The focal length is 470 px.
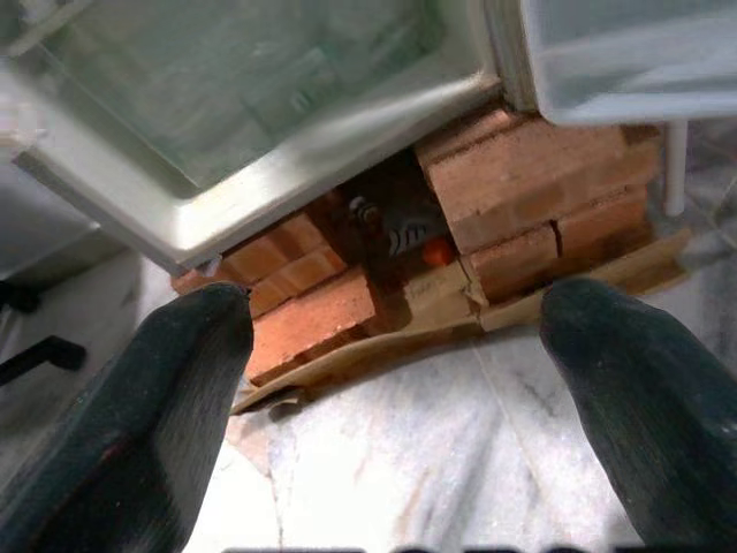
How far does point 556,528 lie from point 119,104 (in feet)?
2.068

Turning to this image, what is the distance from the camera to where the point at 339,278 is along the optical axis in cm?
66.6

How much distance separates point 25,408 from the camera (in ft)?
2.981

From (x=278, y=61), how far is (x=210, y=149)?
132mm

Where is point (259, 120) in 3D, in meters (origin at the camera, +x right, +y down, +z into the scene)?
(-0.129, -0.185, 0.547)

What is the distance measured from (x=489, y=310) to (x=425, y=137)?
0.224 metres

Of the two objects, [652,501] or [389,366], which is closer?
[652,501]

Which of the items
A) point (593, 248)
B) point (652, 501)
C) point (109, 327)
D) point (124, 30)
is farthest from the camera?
point (109, 327)

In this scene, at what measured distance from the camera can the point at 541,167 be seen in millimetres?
462

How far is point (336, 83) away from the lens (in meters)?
0.539

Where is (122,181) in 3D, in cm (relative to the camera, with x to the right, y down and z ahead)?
(-26.9, -10.5, 50.7)

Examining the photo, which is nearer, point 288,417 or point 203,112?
point 203,112

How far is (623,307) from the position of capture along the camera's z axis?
0.079m

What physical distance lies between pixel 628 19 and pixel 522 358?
15.46 inches

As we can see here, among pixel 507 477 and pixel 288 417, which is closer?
pixel 507 477

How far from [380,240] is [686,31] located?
1.656 ft

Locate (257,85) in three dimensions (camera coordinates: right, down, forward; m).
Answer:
(-0.125, -0.213, 0.517)

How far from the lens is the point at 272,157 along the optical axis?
56.2 centimetres

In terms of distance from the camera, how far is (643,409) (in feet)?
0.223

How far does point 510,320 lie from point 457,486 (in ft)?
0.661

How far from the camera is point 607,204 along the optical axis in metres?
0.488

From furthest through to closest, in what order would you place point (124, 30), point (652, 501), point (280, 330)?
point (280, 330) → point (124, 30) → point (652, 501)

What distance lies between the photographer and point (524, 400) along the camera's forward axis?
552mm
